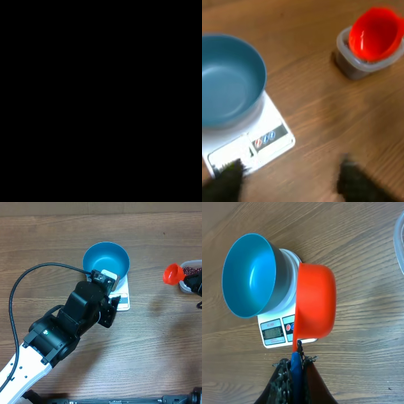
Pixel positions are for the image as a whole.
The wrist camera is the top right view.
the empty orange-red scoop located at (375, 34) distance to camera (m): 0.24
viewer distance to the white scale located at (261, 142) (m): 0.32
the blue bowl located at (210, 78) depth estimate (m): 0.34
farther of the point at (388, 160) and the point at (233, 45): point at (388, 160)
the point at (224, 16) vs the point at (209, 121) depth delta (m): 0.16
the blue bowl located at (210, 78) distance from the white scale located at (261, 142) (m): 0.15
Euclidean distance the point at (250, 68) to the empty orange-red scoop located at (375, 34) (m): 0.22
